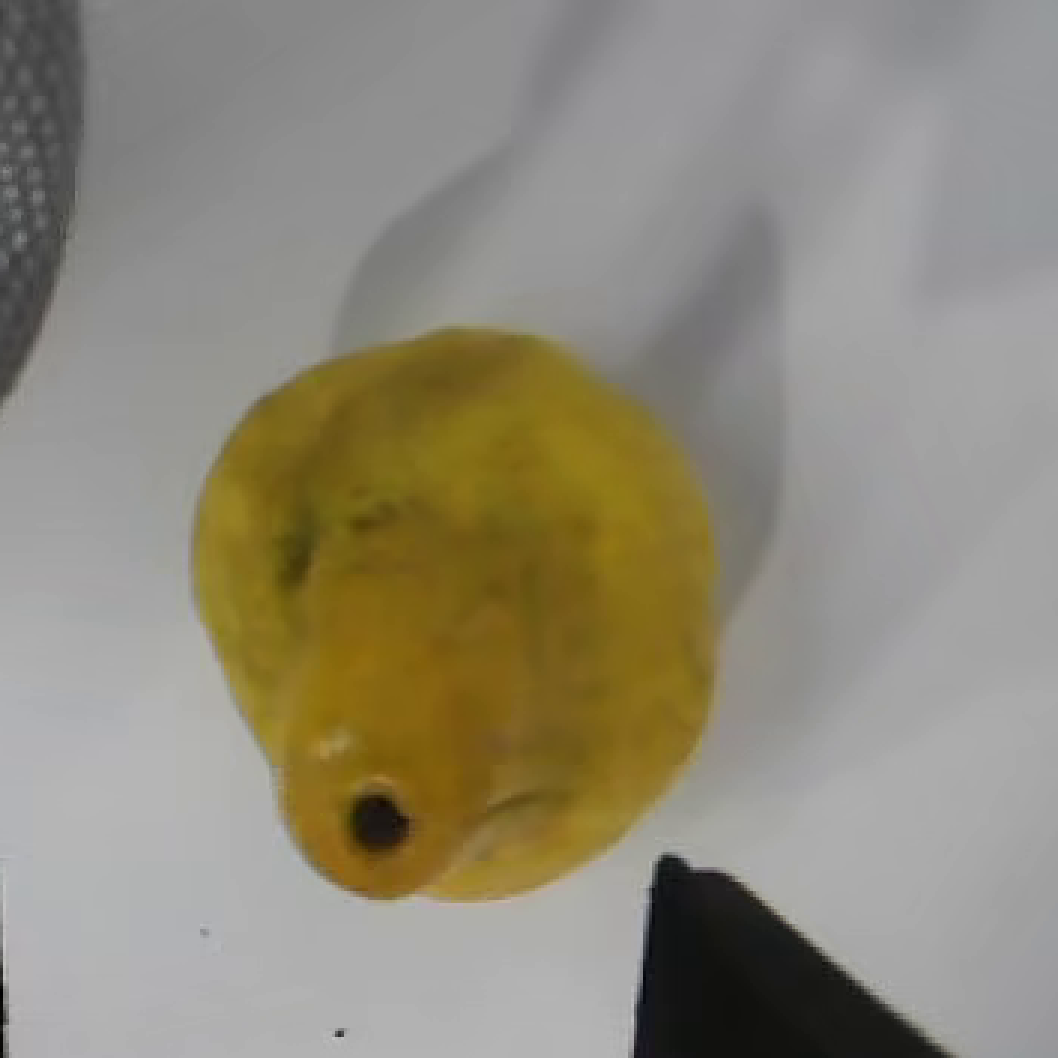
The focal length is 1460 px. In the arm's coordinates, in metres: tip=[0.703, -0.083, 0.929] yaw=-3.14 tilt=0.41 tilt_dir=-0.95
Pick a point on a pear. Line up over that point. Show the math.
Pear: at (461, 608)
Spot straight below the gripper: (372, 890)
Gap right in the image ≈ 0.007 m
Gap up in the image ≈ 0.028 m
Image right, in the arm's axes = (cos(yaw), sin(yaw)) = (cos(-3.14), sin(-3.14)) = (-1.000, -0.002)
Image up, in the arm's axes = (-sin(yaw), cos(yaw)) = (0.002, -1.000)
Move = gap right × image right + gap up × image up = 0.007 × (-1.000, -0.002) + 0.028 × (0.002, -1.000) = (-0.007, -0.028) m
Target = tip + move = (0.703, -0.083) + (-0.007, -0.028) = (0.696, -0.111) m
Distance to move = √((-0.007)² + (-0.028)²) = 0.029 m
Lined up before moving (within 0.02 m)? 0.029 ≥ 0.02, so no
